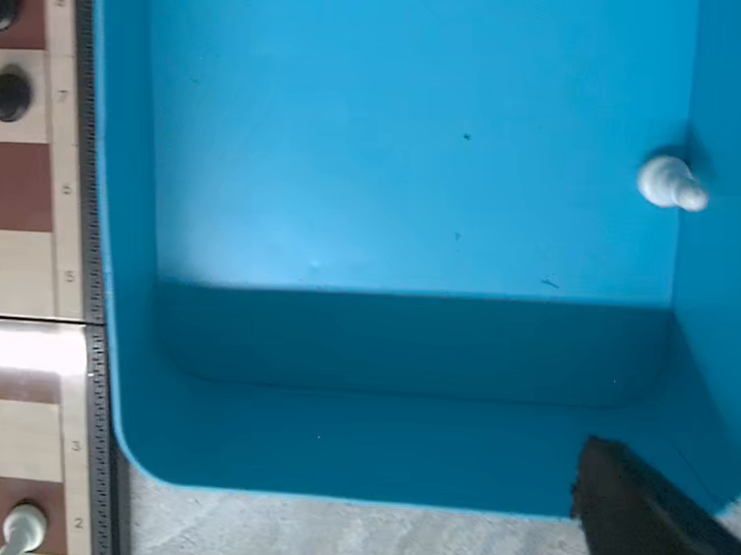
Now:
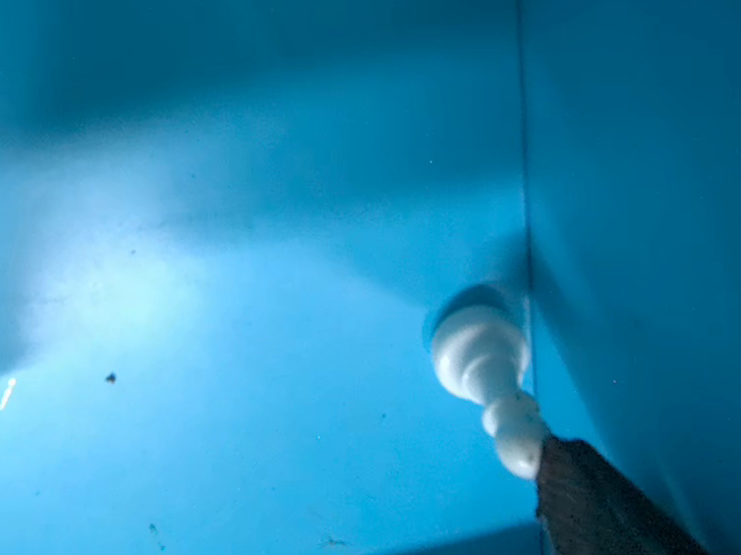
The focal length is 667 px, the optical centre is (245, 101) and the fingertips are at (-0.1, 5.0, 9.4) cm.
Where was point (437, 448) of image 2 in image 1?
[618, 242]
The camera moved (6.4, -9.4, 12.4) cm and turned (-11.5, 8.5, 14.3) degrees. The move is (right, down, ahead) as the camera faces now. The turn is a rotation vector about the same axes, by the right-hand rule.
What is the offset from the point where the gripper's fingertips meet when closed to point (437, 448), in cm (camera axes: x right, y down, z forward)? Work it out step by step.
Same point in image 1: (618, 242)
Lens distortion: small
With the camera's turn undone = (618, 242) rotated by (11.5, -8.5, -14.3) degrees = (500, 25)
Shift in y = 25 − 448 = -423 px
Pixels from centre = 25 − 101 = -76 px
Depth = (focal length × move down − pixels from centre × move ahead) / shift = (667 × (-9.4) − (-76) × 12.4) / (-423) = (-6269.8 − (-942.4)) / (-423) = -5327.4 / (-423) = 12.6 cm
Right of the camera ≈ 3.6 cm
Down from the camera ≈ 6.2 cm
Offset = (right, down, depth) − fingertips = (3.6, 6.2, 12.6) − (-0.1, 5.0, 9.4) = (3.7, 1.2, 3.2) cm
Between the fingers? no
